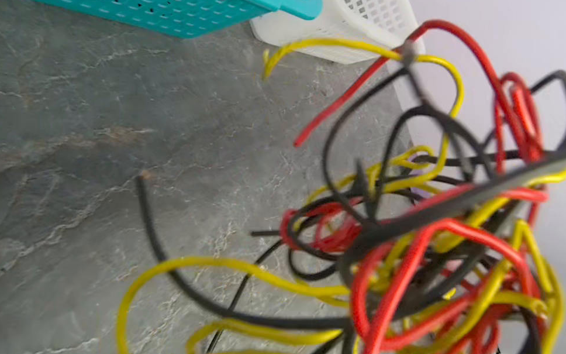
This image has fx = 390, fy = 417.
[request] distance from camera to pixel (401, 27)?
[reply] Around 50.5 centimeters
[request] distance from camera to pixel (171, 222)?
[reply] Around 26.3 centimeters
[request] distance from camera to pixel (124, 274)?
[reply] Around 23.1 centimeters
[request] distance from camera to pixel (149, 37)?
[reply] Around 29.6 centimeters
